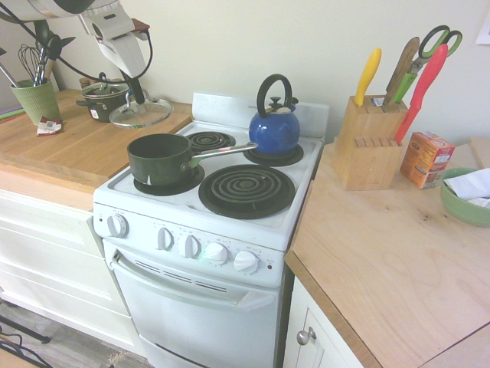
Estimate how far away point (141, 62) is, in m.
0.60
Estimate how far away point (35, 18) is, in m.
0.52
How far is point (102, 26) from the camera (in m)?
0.54
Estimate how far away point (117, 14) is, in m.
0.56
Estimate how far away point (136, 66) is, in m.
0.59
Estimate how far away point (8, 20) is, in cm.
52.0
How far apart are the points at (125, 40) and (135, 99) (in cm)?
17.3
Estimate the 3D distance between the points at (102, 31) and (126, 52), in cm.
5.1
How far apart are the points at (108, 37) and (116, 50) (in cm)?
2.6
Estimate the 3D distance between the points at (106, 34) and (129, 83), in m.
0.14
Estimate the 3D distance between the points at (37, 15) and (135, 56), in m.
0.16
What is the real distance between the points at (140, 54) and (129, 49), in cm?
2.3
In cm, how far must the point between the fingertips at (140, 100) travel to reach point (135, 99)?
1.7
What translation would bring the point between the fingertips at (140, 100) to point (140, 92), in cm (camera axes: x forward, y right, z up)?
-2.1, 0.8, 1.2
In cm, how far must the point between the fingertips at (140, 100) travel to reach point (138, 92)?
2.7
